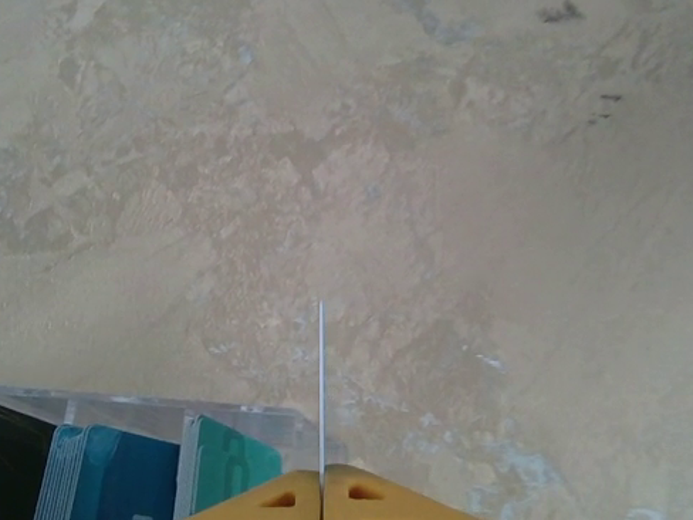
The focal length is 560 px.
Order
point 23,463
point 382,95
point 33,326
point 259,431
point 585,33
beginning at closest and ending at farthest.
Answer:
point 23,463 → point 259,431 → point 33,326 → point 382,95 → point 585,33

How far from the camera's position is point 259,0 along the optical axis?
1.138ft

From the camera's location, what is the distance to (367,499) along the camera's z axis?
0.079 metres

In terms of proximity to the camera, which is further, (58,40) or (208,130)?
(58,40)

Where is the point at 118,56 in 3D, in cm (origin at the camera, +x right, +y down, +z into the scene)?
(-13.0, -11.6, 31.3)

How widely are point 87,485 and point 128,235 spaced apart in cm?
13.7

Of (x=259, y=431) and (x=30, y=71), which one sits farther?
(x=30, y=71)

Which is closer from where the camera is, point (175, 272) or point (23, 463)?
point (23, 463)

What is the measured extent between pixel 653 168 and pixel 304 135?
18.2cm

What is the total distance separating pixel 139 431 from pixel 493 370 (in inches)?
5.56

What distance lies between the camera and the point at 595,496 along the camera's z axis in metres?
0.207

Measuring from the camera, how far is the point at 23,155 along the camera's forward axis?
27.1cm

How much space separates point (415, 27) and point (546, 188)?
0.437 ft

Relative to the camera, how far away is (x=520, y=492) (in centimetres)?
20.6

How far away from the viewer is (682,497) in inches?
8.25

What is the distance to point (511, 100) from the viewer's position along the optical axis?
31.6 cm

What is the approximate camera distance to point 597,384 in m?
0.231

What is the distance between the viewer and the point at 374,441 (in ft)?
0.693

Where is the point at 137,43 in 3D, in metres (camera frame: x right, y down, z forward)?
(-0.122, -0.125, 0.319)

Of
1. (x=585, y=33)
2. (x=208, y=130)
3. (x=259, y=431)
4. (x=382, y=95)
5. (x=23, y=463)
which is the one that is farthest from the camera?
(x=585, y=33)

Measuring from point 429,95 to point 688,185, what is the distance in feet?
0.460

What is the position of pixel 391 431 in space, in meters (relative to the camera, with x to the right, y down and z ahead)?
(0.017, 0.067, 0.214)

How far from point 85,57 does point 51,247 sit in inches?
5.07
